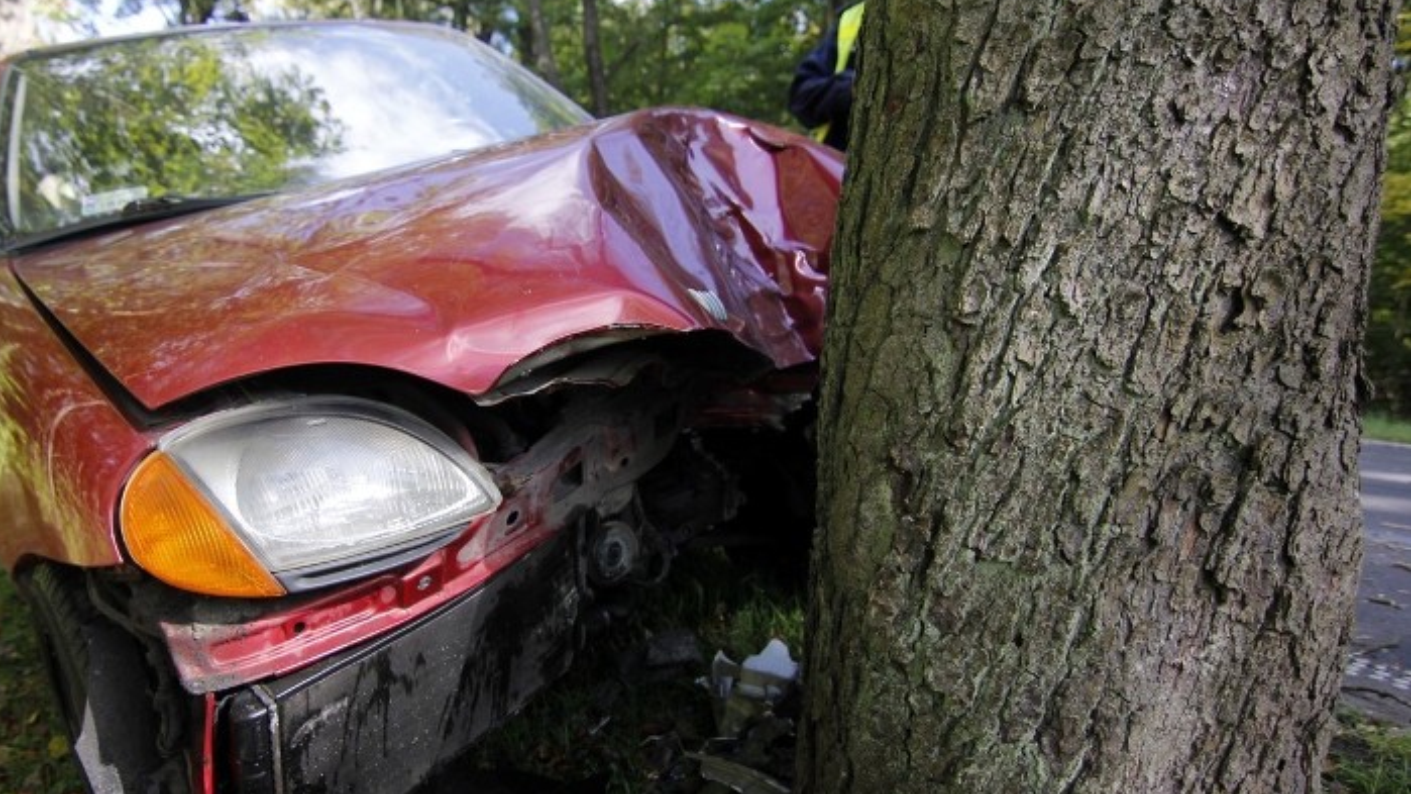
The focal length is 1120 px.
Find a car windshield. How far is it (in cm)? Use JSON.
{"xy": [241, 120], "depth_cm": 231.7}
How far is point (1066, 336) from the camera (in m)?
1.13
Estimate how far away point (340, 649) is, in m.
1.26
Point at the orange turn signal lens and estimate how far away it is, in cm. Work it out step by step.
Location: (186, 536)
Edge pixels: (130, 483), (275, 597)
Size in pixels = sqrt((275 - 130)**2 + (597 - 483)**2) = 184 px
True size ~ 19.7 cm
Depth = focal length * true size / size in pixels = 1120 * 19.7 / 184 = 119.9 cm
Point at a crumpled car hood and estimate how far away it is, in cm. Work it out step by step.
Location: (469, 261)
Edge pixels: (51, 310), (832, 213)
Size in pixels = sqrt((832 - 51)**2 + (310 - 213)**2) = 787 px
True size ~ 110.8 cm
Depth = focal length * true size / size in pixels = 1120 * 110.8 / 787 = 157.7 cm
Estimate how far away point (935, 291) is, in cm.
118.1
